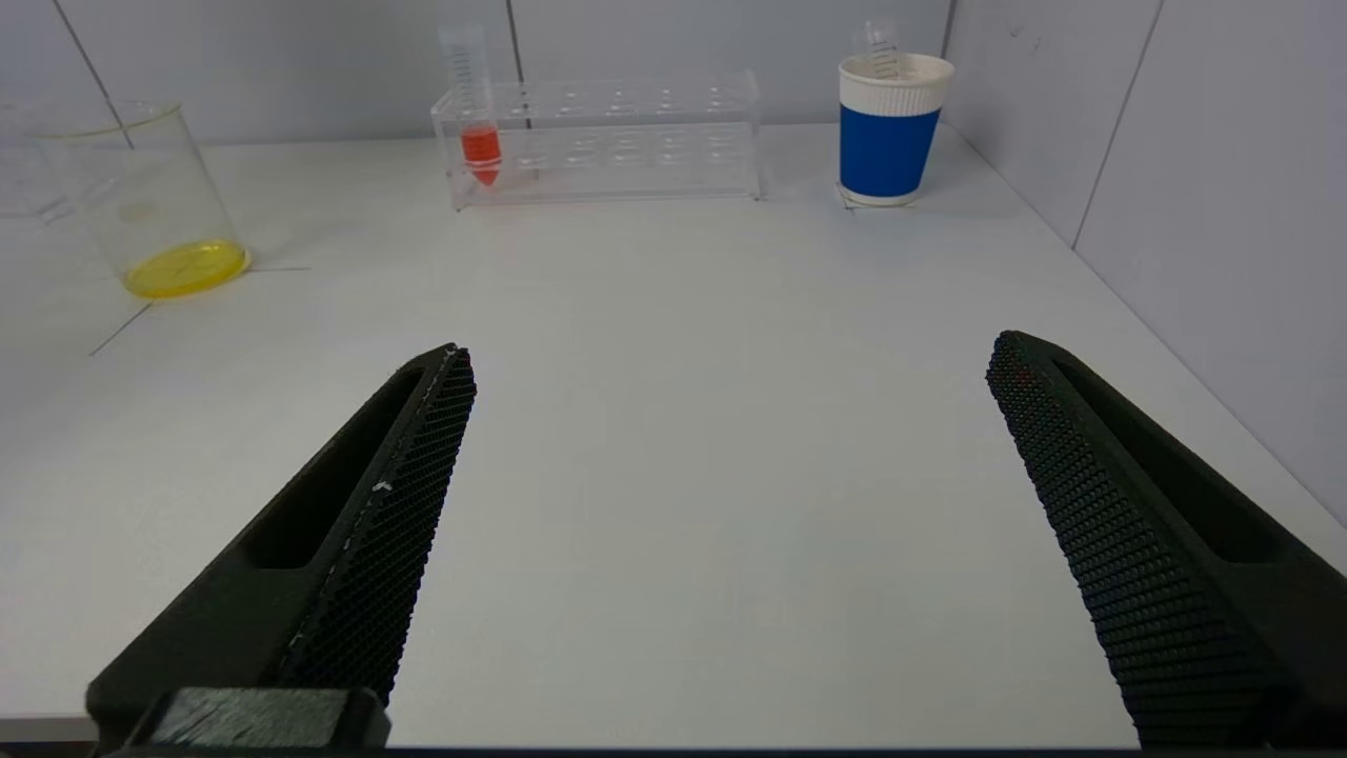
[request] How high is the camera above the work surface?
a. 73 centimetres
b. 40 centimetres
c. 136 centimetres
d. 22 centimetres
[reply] d. 22 centimetres
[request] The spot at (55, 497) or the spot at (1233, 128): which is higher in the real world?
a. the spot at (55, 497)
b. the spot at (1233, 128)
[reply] b. the spot at (1233, 128)
